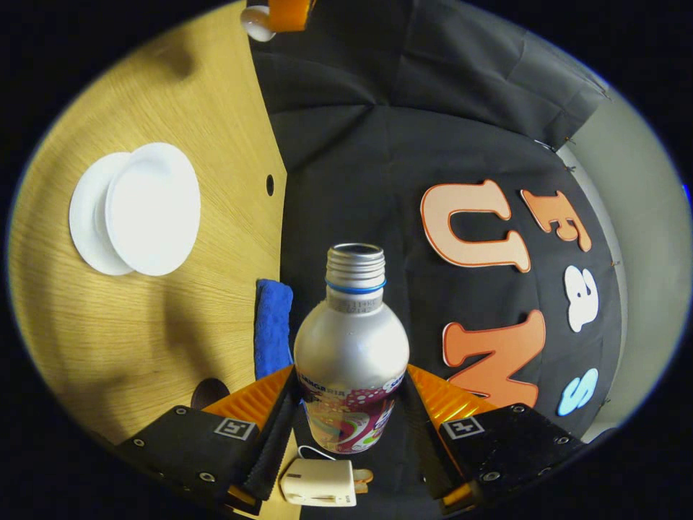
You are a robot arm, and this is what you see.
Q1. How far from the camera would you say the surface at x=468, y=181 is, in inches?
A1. 22.4

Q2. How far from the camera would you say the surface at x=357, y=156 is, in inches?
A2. 23.7

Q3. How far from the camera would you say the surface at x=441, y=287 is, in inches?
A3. 18.9

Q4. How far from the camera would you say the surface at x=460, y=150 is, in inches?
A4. 23.4

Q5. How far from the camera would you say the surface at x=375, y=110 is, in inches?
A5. 23.9

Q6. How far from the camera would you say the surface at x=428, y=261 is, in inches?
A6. 19.9

